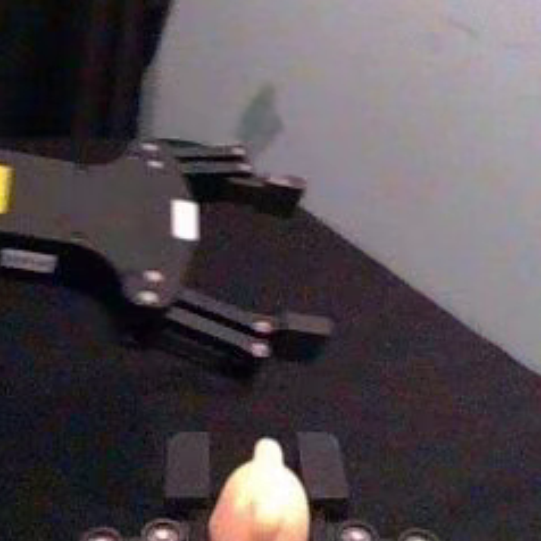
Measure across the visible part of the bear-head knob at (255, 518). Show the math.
Physical size ≈ 1.6 cm
Opposite edges: (210, 518), (310, 518)
Size in the image = 310 - 210 = 100 px
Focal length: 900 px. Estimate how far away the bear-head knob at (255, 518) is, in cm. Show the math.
Distance = focal length × physical size / size in the image = 900 × 1.6 / 100 = 14.4 cm
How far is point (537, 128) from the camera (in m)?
0.546
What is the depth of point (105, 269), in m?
0.315
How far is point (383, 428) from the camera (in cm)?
45.9
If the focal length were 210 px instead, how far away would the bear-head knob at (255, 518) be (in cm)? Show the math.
Distance = focal length × physical size / size in the image = 210 × 1.6 / 100 = 3.4 cm
